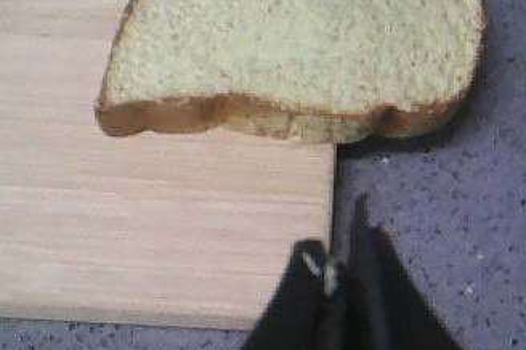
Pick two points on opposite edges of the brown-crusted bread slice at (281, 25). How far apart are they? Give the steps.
Actual size ≈ 13.8 cm
Opposite edges: (124, 12), (480, 42)
Apparent size = √((480 − 124)² + (42 − 12)²) = 357 px
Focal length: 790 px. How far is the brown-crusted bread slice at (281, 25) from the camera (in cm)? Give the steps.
Depth = focal length × actual size ÷ apparent size = 790 × 13.8 ÷ 357 = 30.5 cm
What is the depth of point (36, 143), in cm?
28.9
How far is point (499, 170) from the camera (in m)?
0.306
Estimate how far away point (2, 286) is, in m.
0.257
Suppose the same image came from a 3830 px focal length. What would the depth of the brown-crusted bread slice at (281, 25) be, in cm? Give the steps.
Depth = focal length × actual size ÷ apparent size = 3830 × 13.8 ÷ 357 = 148.1 cm
